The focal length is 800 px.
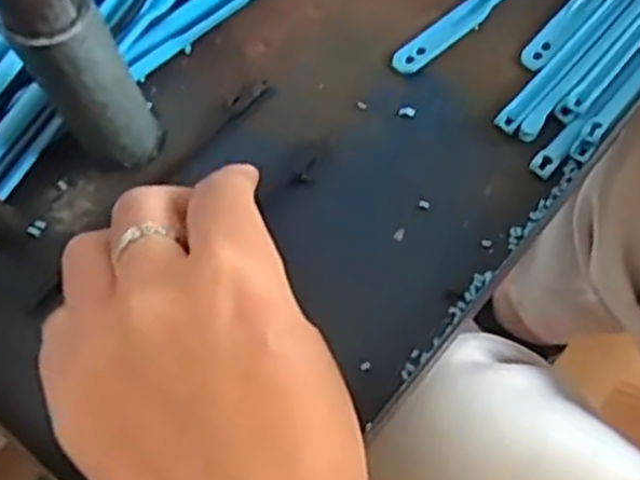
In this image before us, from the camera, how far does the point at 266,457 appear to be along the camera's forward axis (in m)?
0.204

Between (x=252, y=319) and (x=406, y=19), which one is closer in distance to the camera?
(x=252, y=319)

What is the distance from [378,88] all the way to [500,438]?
158mm

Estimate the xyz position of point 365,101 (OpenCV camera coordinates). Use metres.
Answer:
(0.018, -0.054, 0.307)

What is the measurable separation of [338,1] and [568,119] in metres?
0.107

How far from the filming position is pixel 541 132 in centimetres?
29.2

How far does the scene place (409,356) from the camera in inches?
10.61

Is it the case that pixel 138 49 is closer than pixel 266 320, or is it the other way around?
pixel 266 320

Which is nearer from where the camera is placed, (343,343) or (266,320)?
(266,320)

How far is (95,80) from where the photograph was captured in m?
0.255

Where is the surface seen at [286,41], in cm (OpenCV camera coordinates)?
(-1.3, -8.0, 32.0)

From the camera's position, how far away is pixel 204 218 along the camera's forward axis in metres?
0.234

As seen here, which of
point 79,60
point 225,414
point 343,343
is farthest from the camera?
point 343,343

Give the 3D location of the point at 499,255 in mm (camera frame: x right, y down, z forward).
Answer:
(64, 6, 279)

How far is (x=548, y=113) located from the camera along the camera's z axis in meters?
0.292

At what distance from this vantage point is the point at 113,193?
301mm

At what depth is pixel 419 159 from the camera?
0.297 m

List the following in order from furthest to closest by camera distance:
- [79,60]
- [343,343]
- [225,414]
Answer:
[343,343] → [79,60] → [225,414]

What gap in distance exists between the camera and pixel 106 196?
0.987 feet

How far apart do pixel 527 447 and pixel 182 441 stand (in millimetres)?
187

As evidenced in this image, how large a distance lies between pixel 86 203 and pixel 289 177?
0.236ft

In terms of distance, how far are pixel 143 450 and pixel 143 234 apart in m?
0.057

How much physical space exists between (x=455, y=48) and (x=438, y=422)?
157 millimetres
